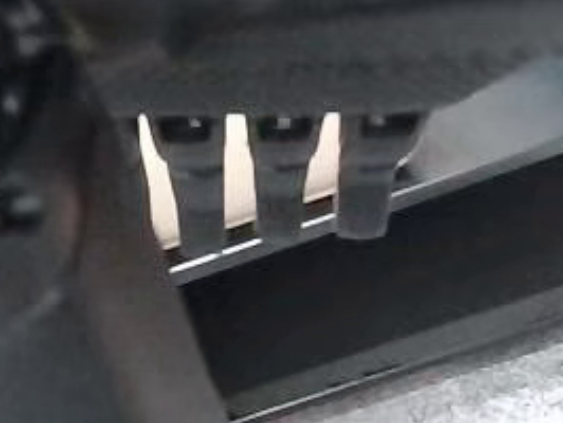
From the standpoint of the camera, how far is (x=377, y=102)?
0.260ft

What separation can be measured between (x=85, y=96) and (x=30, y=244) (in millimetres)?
18

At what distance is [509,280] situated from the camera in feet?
2.07

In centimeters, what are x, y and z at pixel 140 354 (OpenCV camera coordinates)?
(-1.5, 1.5, 6.3)

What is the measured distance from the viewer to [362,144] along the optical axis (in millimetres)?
120

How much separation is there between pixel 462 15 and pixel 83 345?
0.04m

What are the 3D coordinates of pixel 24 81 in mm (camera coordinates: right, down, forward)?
(-23, -11, 56)

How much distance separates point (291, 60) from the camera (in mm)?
66

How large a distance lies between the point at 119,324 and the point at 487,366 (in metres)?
0.59

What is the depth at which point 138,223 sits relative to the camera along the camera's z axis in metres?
0.07

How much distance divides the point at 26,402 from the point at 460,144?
1.631ft

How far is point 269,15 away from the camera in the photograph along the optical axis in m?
0.06

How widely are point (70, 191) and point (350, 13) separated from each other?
0.03 metres

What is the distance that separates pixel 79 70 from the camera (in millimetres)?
62

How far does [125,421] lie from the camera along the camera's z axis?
0.06m

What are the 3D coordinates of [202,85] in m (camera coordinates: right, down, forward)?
(-0.009, -0.013, 0.071)

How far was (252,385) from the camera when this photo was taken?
58.5 centimetres
